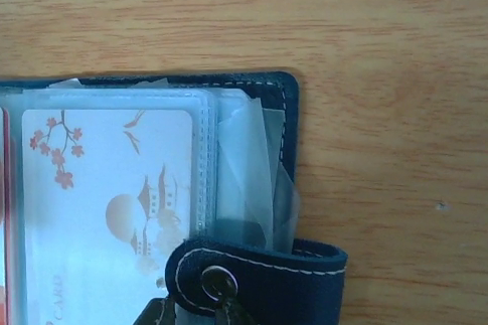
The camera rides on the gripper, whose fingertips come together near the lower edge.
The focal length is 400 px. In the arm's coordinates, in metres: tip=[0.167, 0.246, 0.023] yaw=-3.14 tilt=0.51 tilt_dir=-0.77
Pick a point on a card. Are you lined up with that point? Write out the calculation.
Card: pixel (109, 172)
Going straight down, the gripper lands at: (195, 319)
Error right in the picture ≈ -0.026 m
Error up in the picture ≈ 0.034 m
Picture right, in the arm's axes = (cos(yaw), sin(yaw)) = (cos(-3.14), sin(-3.14)) = (-1.000, -0.002)
Picture up, in the arm's axes = (-sin(yaw), cos(yaw)) = (0.002, -1.000)
Move = error right × picture right + error up × picture up = -0.026 × (-1.000, -0.002) + 0.034 × (0.002, -1.000) = (0.026, -0.034) m
New position = tip + move = (0.167, 0.246) + (0.026, -0.034) = (0.193, 0.212) m
Distance to move = √(0.026² + (-0.034)²) = 0.043 m
Lined up (within 0.02 m)? 0.043 ≥ 0.02, so no
